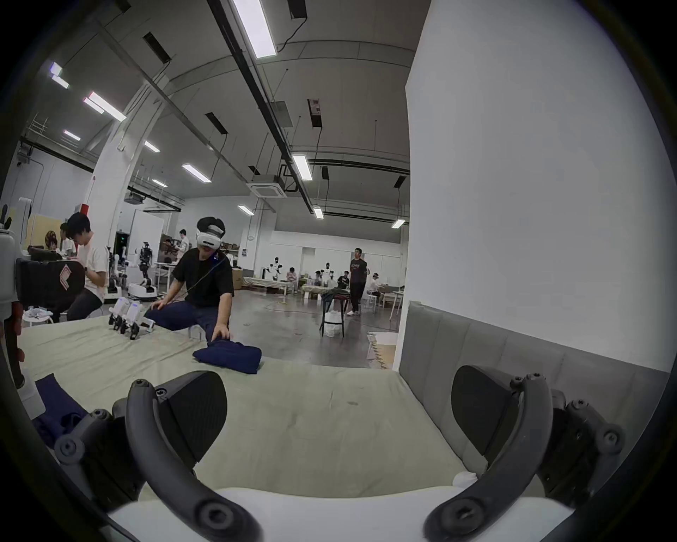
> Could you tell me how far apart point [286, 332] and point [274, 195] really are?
449.6 cm
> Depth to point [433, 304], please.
95.7 cm
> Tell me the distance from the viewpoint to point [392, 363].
212.9 cm
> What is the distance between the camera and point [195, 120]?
401.9 cm
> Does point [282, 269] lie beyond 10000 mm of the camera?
No
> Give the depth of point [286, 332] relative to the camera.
308.5 cm
